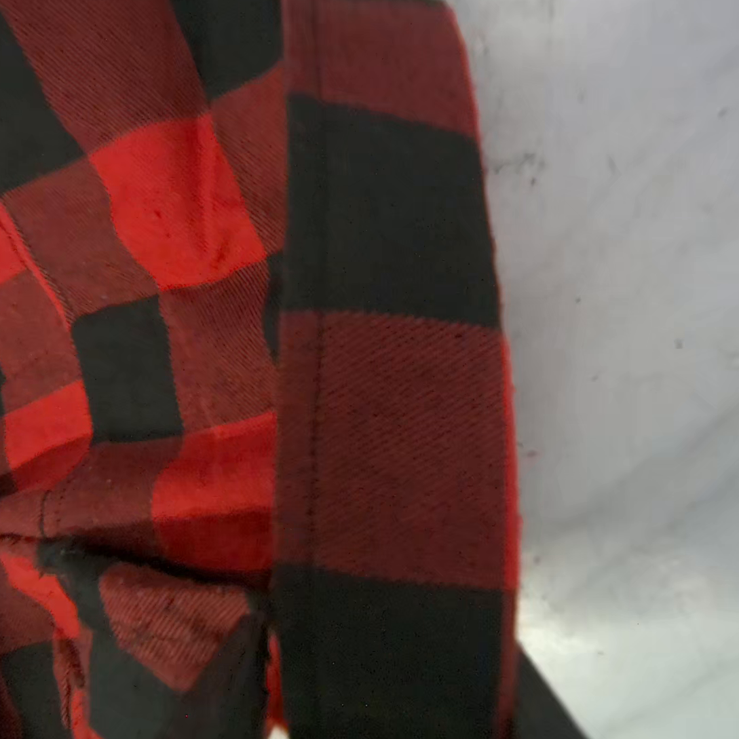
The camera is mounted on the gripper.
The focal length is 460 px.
The Euclidean distance from the gripper fingertips to the cloth at (x=119, y=464) is 0.081 m.
